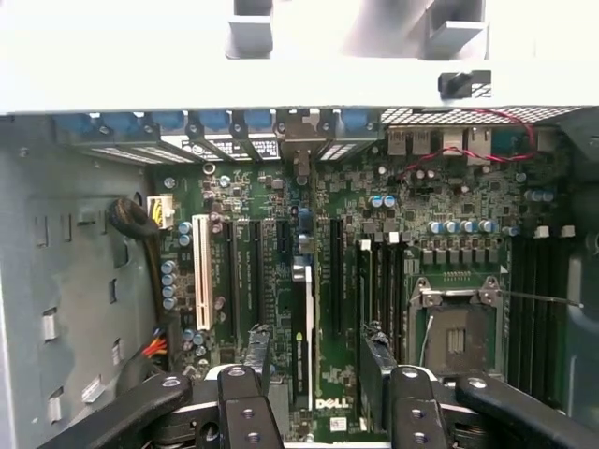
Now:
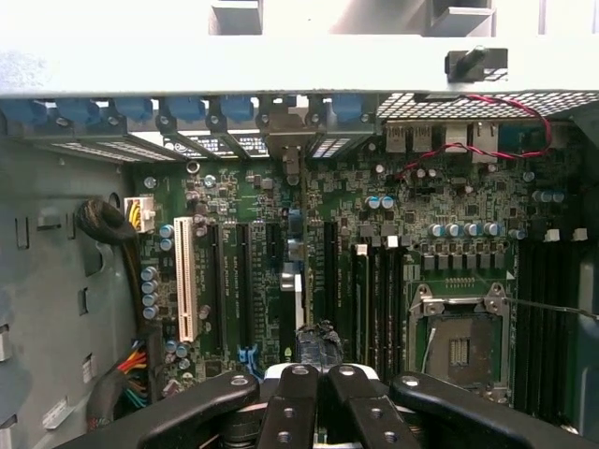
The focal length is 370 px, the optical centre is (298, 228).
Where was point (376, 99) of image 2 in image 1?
[379, 111]
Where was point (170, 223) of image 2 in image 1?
[188, 220]
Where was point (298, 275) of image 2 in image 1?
[308, 267]
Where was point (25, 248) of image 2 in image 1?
[68, 241]
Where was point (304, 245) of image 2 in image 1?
[314, 240]
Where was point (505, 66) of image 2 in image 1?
[490, 84]
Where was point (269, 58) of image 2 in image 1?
[289, 79]
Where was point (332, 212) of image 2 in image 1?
[338, 211]
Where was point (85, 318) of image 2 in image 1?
[114, 306]
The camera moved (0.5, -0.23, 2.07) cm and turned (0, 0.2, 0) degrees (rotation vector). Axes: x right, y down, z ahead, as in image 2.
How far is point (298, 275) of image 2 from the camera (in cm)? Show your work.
In image 1: (308, 267)
Lens distortion: small
With the camera's turn undone = (308, 267) rotated by (0, -0.2, 0) degrees = (307, 267)
Parallax in x = 307 - 298 = 9 px, too small to triangulate
Depth ~ 19.3 cm
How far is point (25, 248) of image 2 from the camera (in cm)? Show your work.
In image 1: (68, 241)
Lens distortion: small
With the camera's turn undone = (68, 241) rotated by (0, -0.2, 0) degrees = (66, 241)
Parallax in x = 66 - 25 = 41 px
Pixels from centre = 66 - 298 = -232 px
Depth = (focal length * move right - pixels from centre * move ahead) / parallax = (370 * 0.5 - (-232) * 2.07) / 41 = (185 - (-480.24)) / 41 = 665.24 / 41 = 16.2 cm
